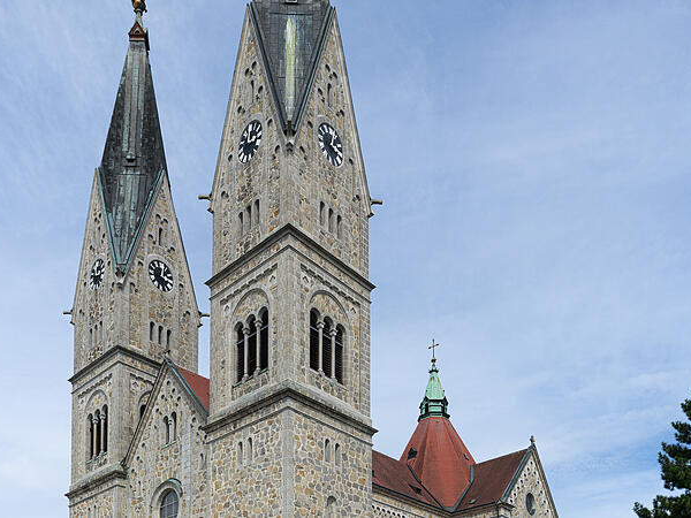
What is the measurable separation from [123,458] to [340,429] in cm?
1183

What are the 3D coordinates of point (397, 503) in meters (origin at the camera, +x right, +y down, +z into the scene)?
(2.09, 9.76, 40.42)

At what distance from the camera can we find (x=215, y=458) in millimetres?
35625

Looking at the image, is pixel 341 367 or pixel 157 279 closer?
pixel 341 367

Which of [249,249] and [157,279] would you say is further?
[157,279]

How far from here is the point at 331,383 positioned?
35.8 m

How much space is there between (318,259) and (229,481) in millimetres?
8437

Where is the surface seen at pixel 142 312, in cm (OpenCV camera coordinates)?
(-920, 242, 4591)

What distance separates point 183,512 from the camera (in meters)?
37.3

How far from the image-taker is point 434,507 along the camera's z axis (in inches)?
1741

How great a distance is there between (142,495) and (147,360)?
670cm

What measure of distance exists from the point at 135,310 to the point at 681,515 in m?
25.6

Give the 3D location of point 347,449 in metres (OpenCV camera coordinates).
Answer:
(0.06, 6.62, 35.19)

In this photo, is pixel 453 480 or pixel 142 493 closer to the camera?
pixel 142 493

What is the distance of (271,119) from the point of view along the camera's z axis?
126ft

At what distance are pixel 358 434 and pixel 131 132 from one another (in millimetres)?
22548

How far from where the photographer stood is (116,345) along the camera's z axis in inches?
1736

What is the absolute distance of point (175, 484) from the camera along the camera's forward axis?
1522 inches

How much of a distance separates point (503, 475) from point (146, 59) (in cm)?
2821

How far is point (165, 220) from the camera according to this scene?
4884 cm

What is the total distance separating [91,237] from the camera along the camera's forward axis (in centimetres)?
4874
